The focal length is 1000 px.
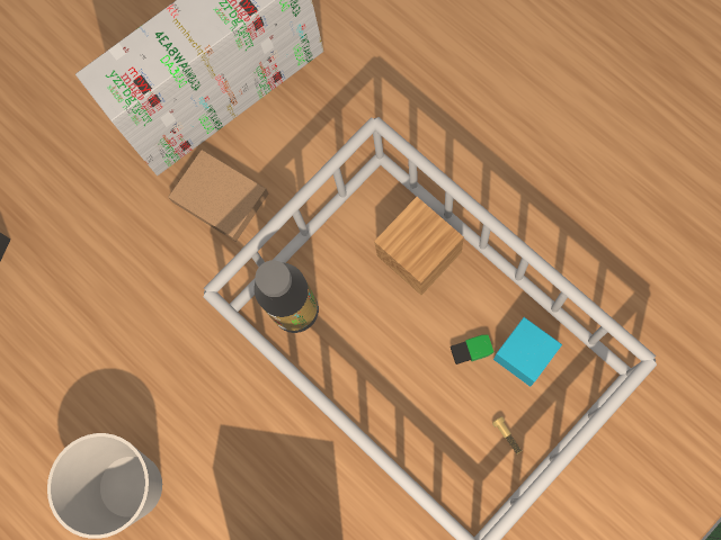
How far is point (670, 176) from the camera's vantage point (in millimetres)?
1008

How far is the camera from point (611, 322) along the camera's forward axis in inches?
34.12

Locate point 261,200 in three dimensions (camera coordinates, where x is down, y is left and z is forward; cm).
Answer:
(-7.1, 10.1, 102.3)

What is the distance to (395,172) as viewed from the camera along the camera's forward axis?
1.01 metres

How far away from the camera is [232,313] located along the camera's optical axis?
0.89 metres

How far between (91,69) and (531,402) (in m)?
0.52

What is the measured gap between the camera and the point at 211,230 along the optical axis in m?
1.03

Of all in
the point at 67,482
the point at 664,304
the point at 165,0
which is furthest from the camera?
the point at 165,0

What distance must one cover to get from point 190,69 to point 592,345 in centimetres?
46.1

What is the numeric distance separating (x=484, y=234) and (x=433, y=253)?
52mm

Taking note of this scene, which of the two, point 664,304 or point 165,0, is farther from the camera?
point 165,0

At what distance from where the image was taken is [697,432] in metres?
0.95

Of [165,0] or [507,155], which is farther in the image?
[165,0]

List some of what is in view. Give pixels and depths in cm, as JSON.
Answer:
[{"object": "cube", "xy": [419, 245], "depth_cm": 94.7}, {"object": "cup", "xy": [101, 486], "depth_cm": 97.2}, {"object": "bolt", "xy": [506, 433], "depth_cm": 95.2}, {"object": "box", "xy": [219, 195], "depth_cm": 101.4}]

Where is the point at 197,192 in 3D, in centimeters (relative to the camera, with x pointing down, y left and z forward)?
(-7.9, 16.6, 101.6)

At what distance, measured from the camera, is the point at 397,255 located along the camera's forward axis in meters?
0.95

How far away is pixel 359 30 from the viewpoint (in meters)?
1.07

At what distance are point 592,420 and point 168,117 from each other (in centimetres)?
48.2
